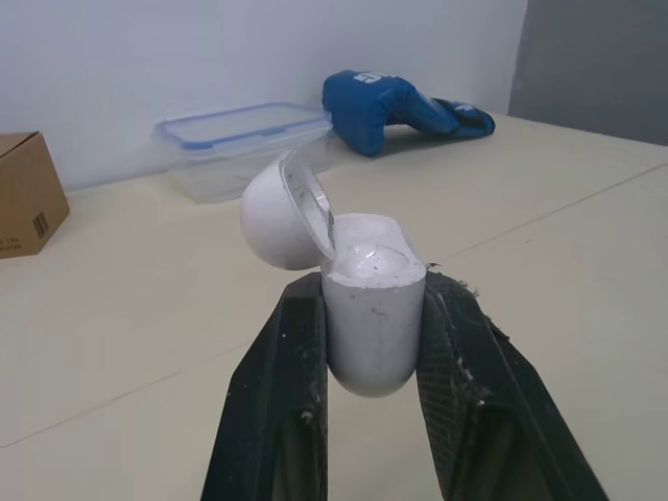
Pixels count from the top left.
Distance of the lid at pixel (280, 218) from the lens?
roughly 7.6cm

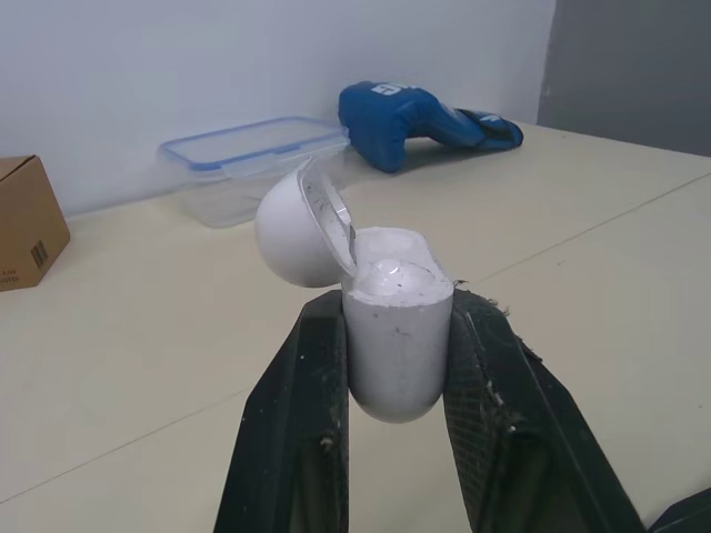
Distance of the spot at pixel (490, 118) from the lens?
roughly 67.0cm

